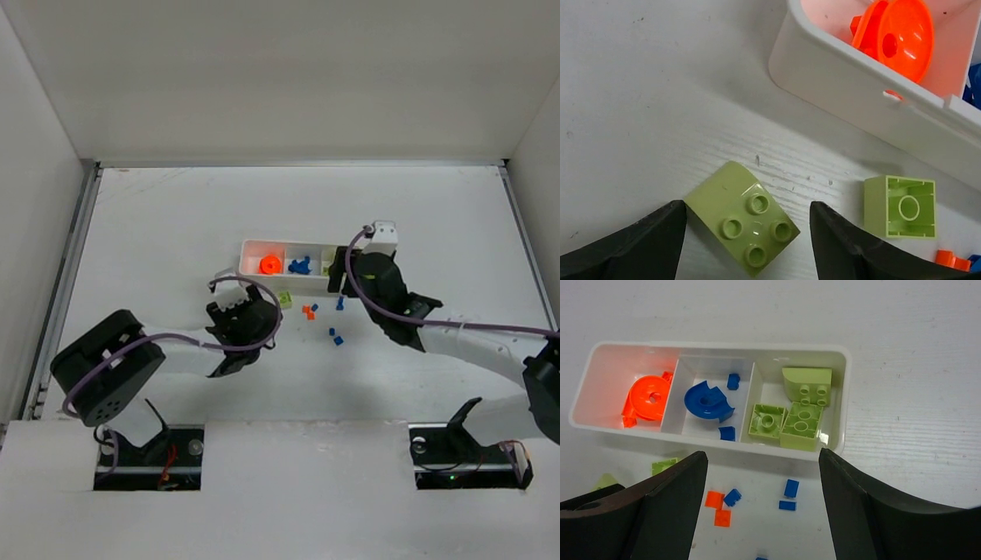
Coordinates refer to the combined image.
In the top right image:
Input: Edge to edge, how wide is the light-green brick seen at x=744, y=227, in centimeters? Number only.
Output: 3.1
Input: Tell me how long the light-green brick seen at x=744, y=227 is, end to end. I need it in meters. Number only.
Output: 0.049
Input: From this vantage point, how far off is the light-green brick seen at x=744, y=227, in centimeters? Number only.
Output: 14.1
